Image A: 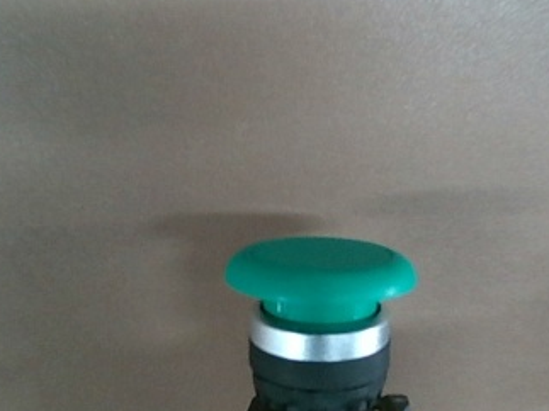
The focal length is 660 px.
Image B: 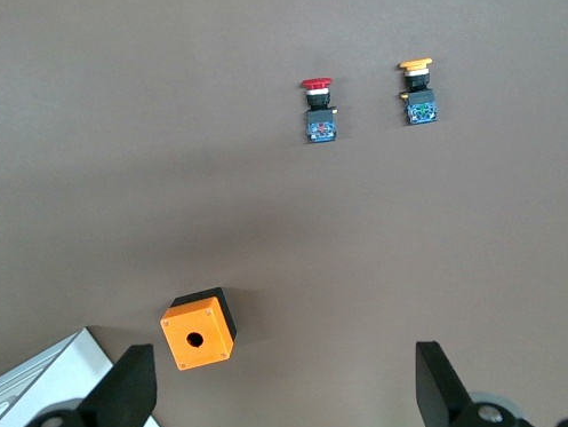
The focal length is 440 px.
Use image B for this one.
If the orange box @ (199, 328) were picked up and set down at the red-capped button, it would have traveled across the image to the right.
